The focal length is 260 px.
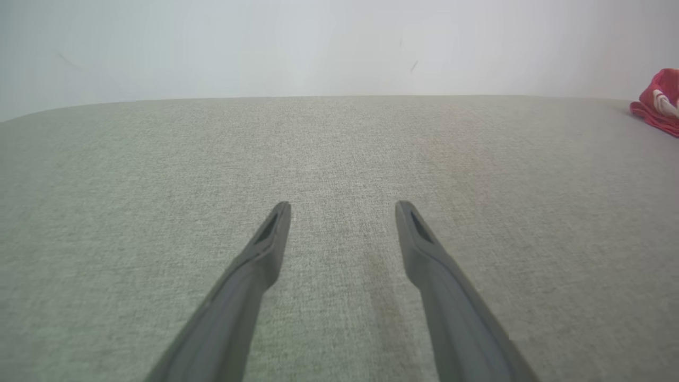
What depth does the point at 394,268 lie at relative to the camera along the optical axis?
0.424 feet

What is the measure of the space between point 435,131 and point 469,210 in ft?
0.35

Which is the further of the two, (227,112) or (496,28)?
(496,28)

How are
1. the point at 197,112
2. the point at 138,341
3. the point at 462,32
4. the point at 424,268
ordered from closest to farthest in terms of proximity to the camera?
the point at 424,268 < the point at 138,341 < the point at 197,112 < the point at 462,32

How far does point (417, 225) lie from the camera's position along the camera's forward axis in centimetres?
9.2

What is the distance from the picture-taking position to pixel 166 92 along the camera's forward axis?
0.44 m

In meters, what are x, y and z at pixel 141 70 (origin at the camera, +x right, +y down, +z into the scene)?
(-0.329, -0.221, 0.411)

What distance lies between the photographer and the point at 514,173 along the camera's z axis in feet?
0.64

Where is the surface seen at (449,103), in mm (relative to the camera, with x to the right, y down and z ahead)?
(138, -124, 317)

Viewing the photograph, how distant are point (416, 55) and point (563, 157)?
355 millimetres

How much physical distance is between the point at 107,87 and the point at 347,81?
0.42 m

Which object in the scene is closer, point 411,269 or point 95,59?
point 411,269

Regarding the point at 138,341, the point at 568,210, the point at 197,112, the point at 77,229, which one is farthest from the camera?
the point at 197,112

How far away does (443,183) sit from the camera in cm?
18.0

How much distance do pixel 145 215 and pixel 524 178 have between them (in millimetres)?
259

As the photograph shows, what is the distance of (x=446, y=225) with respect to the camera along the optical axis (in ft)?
0.50

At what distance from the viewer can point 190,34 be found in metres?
0.40

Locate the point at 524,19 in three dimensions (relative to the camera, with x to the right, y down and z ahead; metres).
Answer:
(0.352, -0.347, 0.462)

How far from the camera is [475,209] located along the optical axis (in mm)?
163

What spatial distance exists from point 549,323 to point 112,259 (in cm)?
21.6

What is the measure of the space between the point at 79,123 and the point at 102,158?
10.3 cm

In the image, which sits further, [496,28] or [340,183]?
[496,28]

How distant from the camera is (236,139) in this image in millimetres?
214
